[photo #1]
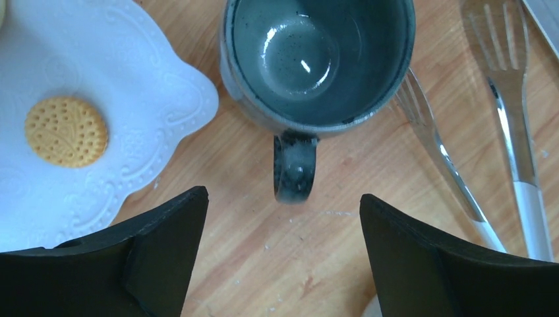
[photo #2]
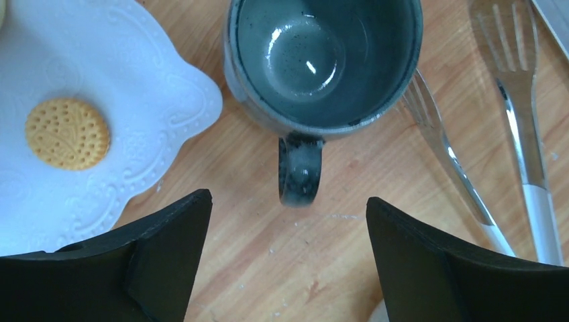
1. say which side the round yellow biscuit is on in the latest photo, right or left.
left
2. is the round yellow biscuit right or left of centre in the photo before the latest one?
left
